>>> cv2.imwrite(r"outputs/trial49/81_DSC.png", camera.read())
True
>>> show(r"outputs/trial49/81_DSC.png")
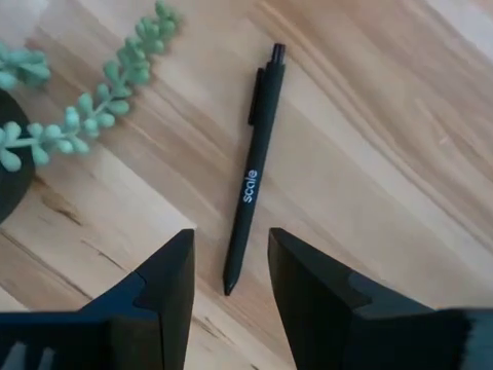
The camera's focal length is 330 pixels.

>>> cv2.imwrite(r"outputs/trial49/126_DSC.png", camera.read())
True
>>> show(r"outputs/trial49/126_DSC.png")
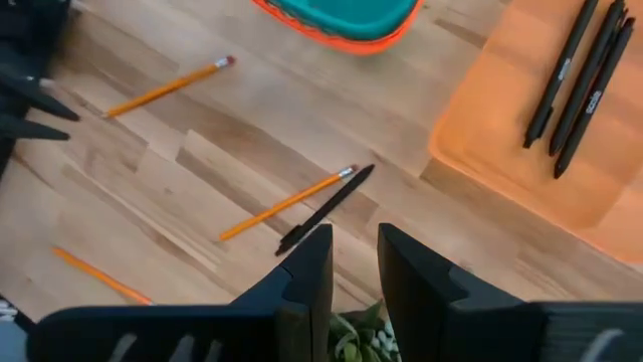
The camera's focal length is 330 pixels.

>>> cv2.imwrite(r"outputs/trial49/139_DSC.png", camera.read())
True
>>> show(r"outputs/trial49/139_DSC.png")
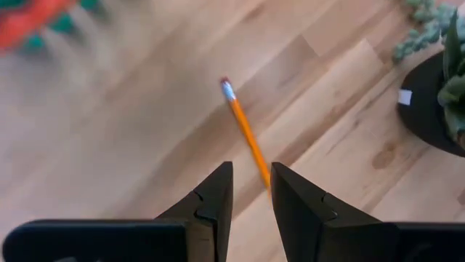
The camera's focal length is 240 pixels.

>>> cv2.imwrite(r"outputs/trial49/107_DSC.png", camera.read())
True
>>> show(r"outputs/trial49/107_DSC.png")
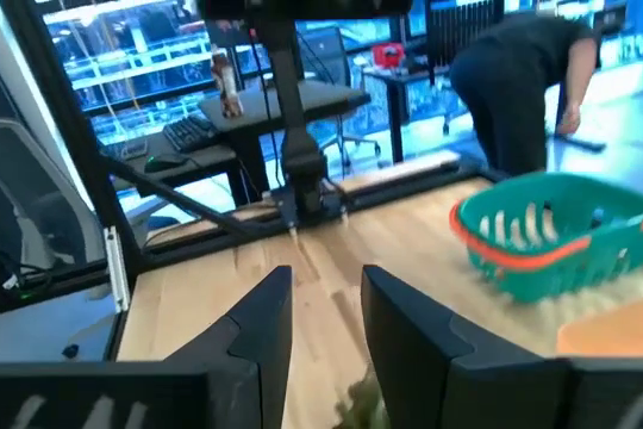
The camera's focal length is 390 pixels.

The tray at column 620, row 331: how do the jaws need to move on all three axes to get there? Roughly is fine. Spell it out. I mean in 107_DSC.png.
Right three hundred twenty millimetres / down one hundred ninety millimetres / forward two hundred twenty-five millimetres.

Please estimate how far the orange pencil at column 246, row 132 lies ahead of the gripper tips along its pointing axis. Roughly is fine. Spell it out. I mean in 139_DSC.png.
One hundred seven millimetres.

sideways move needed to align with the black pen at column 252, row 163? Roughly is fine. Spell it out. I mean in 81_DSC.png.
Right sixteen millimetres.

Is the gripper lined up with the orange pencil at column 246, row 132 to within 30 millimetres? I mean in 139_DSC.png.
Yes.

